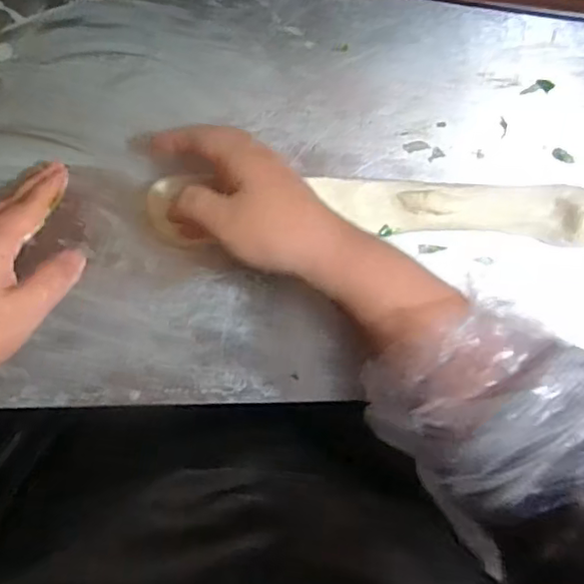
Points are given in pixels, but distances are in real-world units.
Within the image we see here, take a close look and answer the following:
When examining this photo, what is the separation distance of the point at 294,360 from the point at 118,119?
21.3 cm

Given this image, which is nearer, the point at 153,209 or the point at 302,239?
the point at 302,239

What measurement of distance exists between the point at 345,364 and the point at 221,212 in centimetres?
14.8

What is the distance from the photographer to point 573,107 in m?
0.450

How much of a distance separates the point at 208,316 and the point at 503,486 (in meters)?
0.206

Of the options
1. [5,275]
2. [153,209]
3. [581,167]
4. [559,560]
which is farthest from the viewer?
[581,167]

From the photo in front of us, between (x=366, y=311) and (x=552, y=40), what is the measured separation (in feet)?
0.915

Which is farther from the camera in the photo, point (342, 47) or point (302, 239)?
point (342, 47)

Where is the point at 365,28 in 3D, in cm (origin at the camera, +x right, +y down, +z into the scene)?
(5.3, -19.6, 43.4)

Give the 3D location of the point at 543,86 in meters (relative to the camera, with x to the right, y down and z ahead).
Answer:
(0.183, -0.153, 0.448)

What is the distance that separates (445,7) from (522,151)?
12.2cm

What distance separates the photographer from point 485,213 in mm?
427

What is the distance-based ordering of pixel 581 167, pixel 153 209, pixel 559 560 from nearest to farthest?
pixel 559 560
pixel 153 209
pixel 581 167

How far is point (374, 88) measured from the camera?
43.2 centimetres

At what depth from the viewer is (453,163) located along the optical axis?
1.443 feet

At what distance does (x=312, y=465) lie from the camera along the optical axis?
1.357 feet

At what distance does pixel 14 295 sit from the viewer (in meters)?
0.313

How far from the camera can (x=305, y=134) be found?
0.424 m

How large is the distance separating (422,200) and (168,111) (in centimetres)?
19.1

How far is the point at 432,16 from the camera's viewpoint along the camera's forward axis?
1.443ft

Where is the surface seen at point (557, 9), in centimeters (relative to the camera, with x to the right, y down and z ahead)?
(19.5, -21.1, 44.5)

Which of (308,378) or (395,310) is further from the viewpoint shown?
(308,378)

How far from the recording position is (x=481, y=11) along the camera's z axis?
17.45 inches
